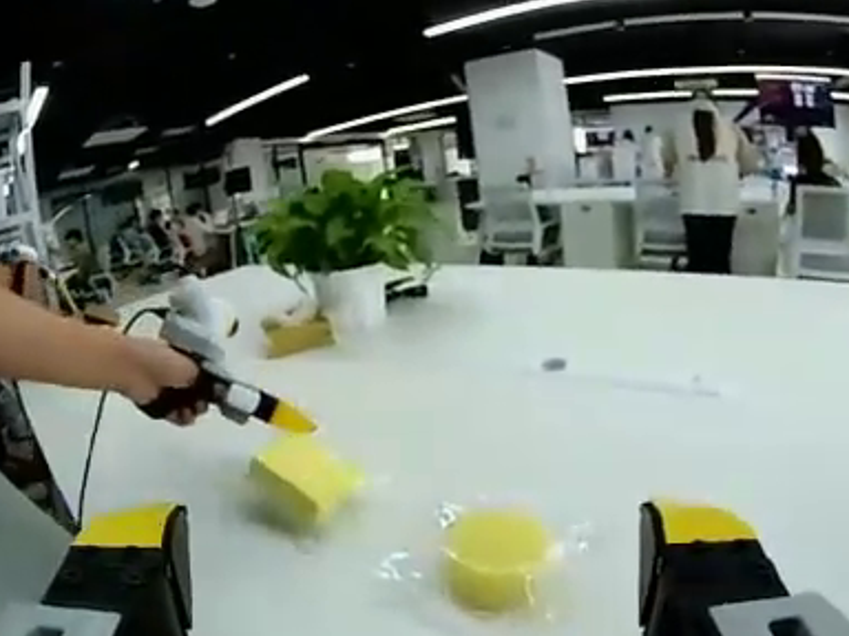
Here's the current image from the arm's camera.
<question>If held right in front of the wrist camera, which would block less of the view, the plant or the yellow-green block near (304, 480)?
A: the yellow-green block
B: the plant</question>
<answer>A: the yellow-green block</answer>
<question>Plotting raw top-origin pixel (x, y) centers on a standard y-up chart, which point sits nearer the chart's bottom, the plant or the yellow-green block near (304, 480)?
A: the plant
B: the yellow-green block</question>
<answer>A: the plant</answer>
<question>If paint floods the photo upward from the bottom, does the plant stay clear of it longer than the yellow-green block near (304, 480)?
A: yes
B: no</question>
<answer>A: yes</answer>
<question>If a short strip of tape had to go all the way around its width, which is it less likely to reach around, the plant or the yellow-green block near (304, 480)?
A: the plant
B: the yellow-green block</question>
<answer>A: the plant</answer>
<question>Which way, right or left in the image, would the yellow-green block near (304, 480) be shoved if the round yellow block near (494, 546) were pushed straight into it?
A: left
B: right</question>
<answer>A: left</answer>
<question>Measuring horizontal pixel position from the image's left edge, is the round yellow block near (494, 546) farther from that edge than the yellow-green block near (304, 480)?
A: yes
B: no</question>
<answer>A: yes</answer>
